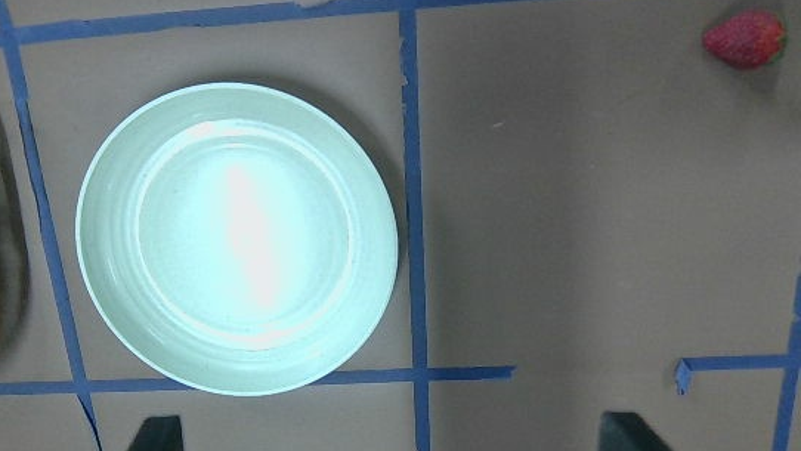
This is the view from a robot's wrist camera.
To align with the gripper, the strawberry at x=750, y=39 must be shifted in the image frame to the left.
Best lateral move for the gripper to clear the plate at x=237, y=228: right.
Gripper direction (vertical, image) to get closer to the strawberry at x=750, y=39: up.
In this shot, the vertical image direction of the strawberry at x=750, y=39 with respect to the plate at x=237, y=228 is up.
